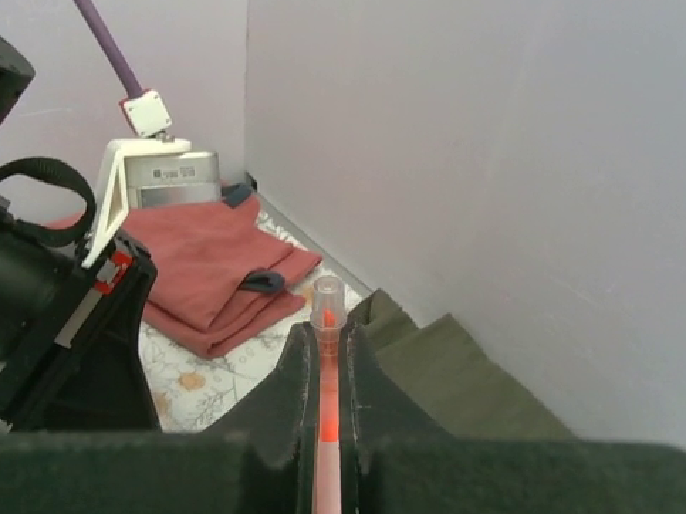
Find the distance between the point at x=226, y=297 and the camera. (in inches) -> About 20 inches
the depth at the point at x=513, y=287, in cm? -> About 47 centimetres
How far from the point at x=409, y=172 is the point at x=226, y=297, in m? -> About 0.21 metres
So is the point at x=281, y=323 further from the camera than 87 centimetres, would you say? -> No
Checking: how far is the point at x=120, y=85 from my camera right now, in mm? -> About 619 millimetres
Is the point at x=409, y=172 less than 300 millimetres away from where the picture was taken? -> No
